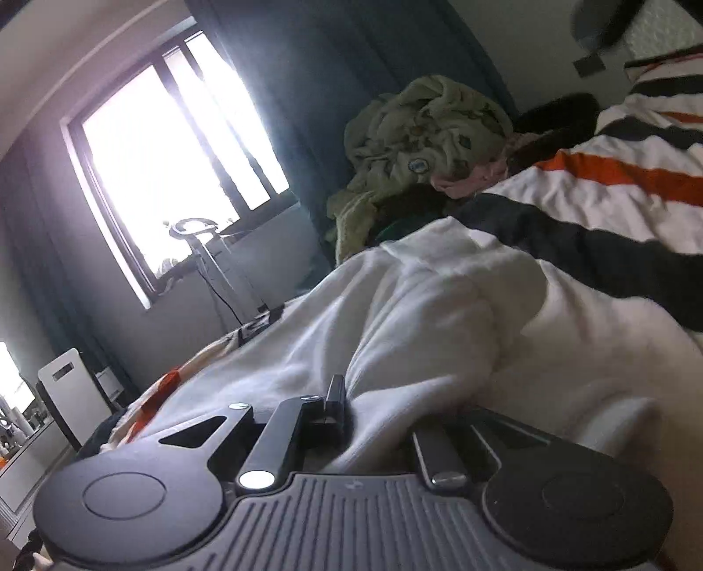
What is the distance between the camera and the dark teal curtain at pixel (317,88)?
Approximately 135 cm

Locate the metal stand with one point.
(206,257)

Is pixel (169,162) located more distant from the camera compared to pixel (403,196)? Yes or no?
Yes

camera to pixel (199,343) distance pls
Approximately 160 cm

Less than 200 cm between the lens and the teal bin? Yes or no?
Can't see any teal bin

